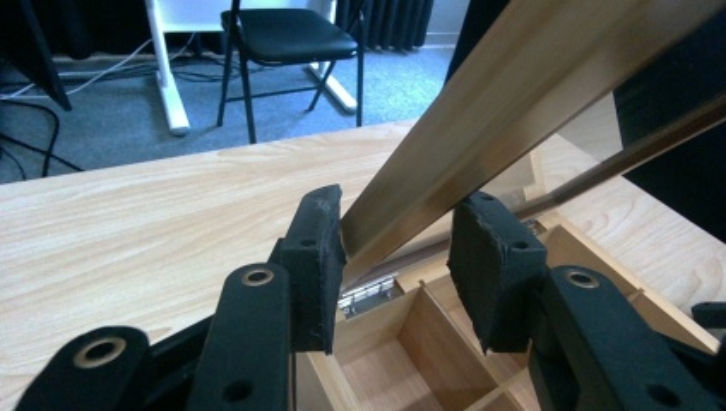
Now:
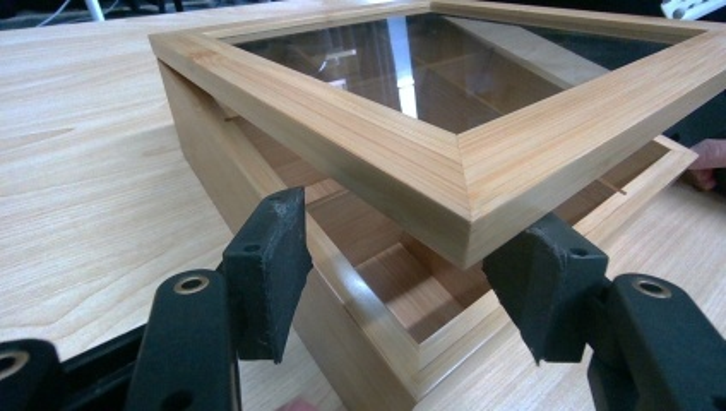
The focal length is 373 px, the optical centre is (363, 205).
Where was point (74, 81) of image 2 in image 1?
[170, 248]
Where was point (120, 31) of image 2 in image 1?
[214, 170]
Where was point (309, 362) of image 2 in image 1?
out of view
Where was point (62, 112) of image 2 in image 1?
[158, 299]
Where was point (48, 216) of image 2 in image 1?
out of view
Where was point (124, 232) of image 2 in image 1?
out of view
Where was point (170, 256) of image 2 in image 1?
out of view
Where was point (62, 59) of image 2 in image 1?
[158, 212]
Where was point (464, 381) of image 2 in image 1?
out of view
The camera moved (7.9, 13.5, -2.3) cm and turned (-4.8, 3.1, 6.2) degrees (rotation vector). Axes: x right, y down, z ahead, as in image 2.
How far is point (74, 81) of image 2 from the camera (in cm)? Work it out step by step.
Same point in image 1: (170, 248)
Lens distortion: small
Corrected for the turn = (170, 248) rotated by (4.8, -3.1, -6.2) degrees = (150, 240)
Disparity in y = 240 - 81 = 159 px
Pixels from centre = 240 - 205 = 35 px
Depth = (focal length · move down - pixels from centre · move ahead) / disparity = (373 · 13.5 - 35 · (-2.3)) / 159 = (5035.5 - (-80.5)) / 159 = 5116 / 159 = 32.2 cm
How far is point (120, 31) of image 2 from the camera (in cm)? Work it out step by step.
Same point in image 1: (214, 170)
Lens distortion: small
Corrected for the turn = (214, 170) rotated by (4.8, -3.1, -6.2) degrees = (184, 155)
Disparity in y = 155 - 31 = 124 px
Pixels from centre = 155 - 205 = -50 px
Depth = (focal length · move down - pixels from centre · move ahead) / disparity = (373 · 13.5 - (-50) · (-2.3)) / 124 = (5035.5 - 115) / 124 = 4920.5 / 124 = 39.7 cm
